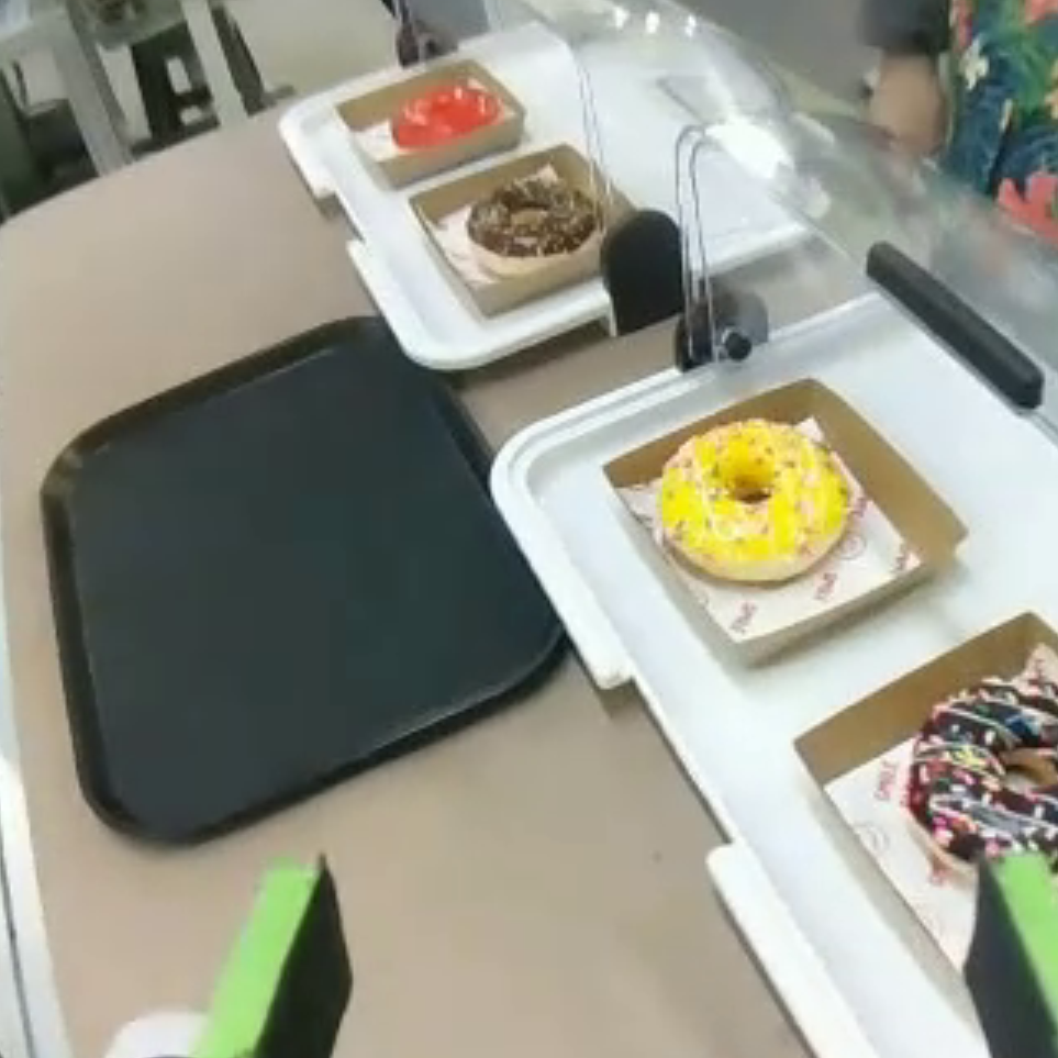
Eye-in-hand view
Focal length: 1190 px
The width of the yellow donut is 3.6 inches.
